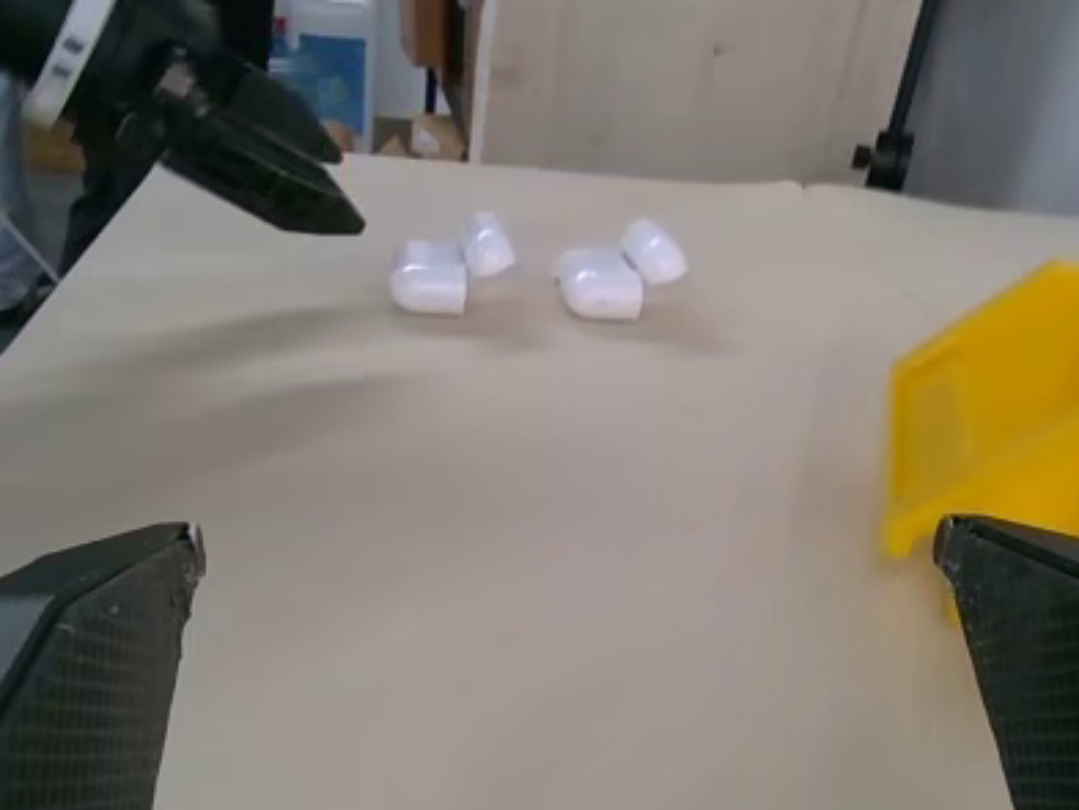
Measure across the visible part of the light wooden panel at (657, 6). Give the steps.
Actual size ≈ 41.1 cm
Endpoints: (482, 2), (918, 12)
Size in the image = sqrt((918 - 482)^2 + (12 - 2)^2) = 436 px
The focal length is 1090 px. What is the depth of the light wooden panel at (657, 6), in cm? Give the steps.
Distance = focal length * actual size / size in the image = 1090 * 41.1 / 436 = 102.8 cm
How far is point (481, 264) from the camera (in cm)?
45.9
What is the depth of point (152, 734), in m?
0.091
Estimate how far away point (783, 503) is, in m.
0.349
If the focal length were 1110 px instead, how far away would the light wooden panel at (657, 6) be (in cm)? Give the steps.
Distance = focal length * actual size / size in the image = 1110 * 41.1 / 436 = 104.6 cm
